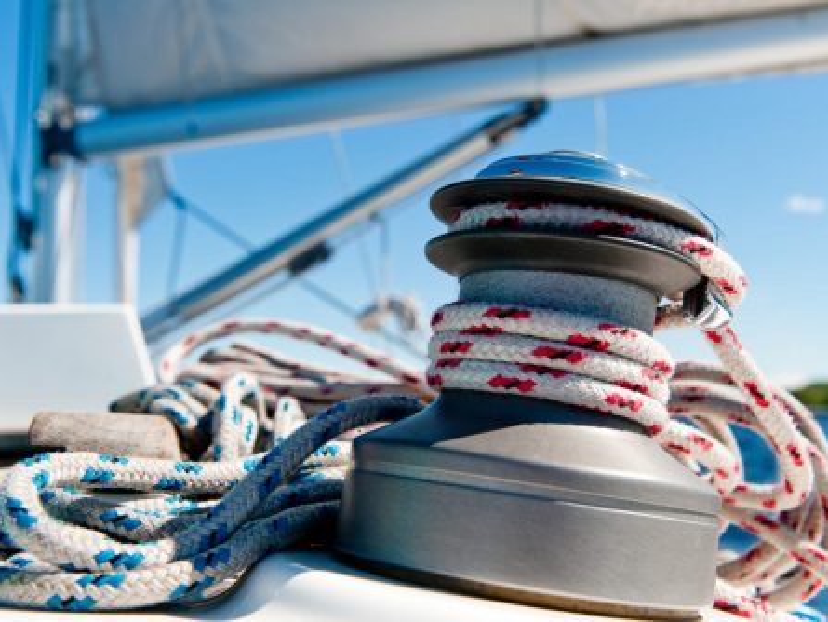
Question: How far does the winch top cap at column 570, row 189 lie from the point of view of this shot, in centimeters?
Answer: Maybe 69.1cm.

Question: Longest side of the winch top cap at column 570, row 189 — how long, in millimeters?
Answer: Estimated 116mm.

